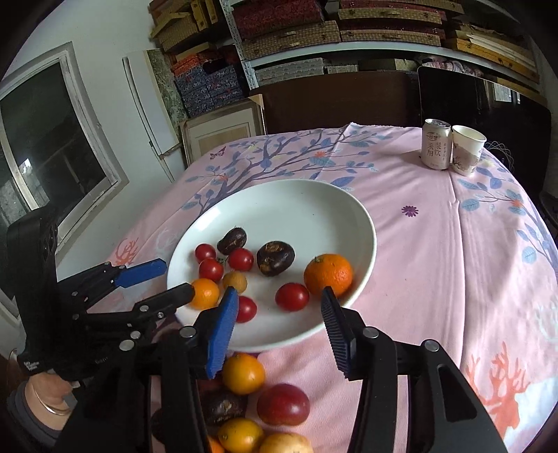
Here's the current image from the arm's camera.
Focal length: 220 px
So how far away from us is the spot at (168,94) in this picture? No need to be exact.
Approximately 115 cm.

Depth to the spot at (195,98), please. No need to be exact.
Approximately 123 cm.

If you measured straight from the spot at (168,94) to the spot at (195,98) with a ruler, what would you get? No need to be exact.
Approximately 22 cm.

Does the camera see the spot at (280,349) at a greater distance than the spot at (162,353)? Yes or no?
Yes.

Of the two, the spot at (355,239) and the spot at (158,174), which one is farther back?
The spot at (158,174).

